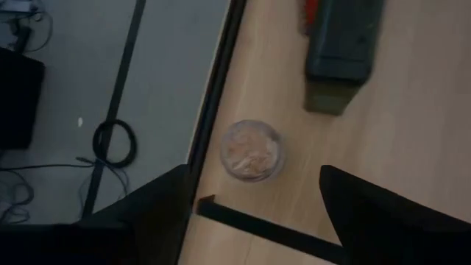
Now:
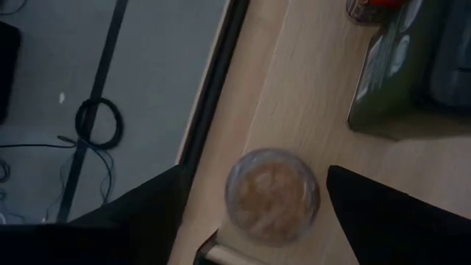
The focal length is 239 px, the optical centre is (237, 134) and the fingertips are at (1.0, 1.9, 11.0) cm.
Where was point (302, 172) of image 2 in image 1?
[270, 132]
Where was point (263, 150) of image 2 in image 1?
[243, 122]
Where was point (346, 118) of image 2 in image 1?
[303, 104]
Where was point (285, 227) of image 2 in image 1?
[258, 163]
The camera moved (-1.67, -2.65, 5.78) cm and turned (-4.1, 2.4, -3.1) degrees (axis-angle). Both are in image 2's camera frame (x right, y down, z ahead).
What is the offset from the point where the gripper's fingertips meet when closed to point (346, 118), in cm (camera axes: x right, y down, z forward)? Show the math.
In image 1: (303, 104)
Lens distortion: small
Corrected for the turn = (303, 104) rotated by (4.1, -2.4, 3.1) degrees = (295, 90)
Disparity in x = 295 - 346 = -51 px
Pixels from centre = 295 - 237 = 58 px
Depth = (focal length · move right - pixels from centre · move ahead) / disparity = (239 · (-1.67) - 58 · 5.78) / (-51) = (-399.13 - 335.24) / (-51) = -734.37 / (-51) = 14.4 cm
Right of the camera = (x - centre x) · depth / focal length = (346 - 237) · 14.4 / 239 = 6.6 cm
Down from the camera = (y - centre y) · depth / focal length = (118 - 134) · 14.4 / 239 = -1.0 cm
From the fingertips = (right, down, depth) - fingertips = (6.6, -1.0, 14.4) - (1.0, 1.9, 11.0) = (5.6, -2.9, 3.4) cm
Between the fingers? no
